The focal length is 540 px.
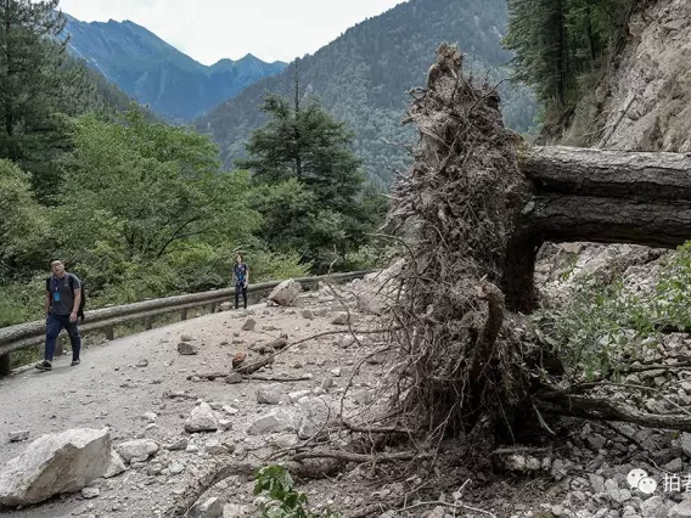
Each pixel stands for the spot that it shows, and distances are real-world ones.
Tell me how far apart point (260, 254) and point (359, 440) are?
17.9 meters

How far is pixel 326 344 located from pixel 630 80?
33.6ft

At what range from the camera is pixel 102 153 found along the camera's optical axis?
1809 cm

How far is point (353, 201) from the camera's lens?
30.8 metres

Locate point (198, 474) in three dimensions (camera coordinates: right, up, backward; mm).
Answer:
(-1127, -1659, -4151)

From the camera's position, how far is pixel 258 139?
1202 inches

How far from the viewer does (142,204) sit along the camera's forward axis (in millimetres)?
17475

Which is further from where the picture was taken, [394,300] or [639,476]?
[394,300]

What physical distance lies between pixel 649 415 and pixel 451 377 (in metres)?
1.34

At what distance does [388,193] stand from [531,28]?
1968 centimetres

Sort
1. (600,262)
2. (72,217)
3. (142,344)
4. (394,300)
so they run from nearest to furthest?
(394,300)
(600,262)
(142,344)
(72,217)

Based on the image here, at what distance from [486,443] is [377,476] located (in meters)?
0.80

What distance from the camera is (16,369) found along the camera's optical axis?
8.33 metres

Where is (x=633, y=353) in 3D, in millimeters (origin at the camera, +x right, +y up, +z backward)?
(1991, -653, -3790)

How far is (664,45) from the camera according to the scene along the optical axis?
38.9ft

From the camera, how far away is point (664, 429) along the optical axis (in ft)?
12.7

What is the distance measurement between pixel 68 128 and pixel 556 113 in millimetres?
20561

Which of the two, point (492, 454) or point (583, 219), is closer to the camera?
point (492, 454)

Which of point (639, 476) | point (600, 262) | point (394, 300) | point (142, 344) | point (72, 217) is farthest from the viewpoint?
point (72, 217)

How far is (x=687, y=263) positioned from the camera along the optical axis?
328cm

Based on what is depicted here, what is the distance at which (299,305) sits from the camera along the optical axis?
14217mm

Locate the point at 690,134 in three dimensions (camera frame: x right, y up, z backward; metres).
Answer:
(5.02, 1.82, -7.98)

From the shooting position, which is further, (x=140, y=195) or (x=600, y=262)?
(x=140, y=195)
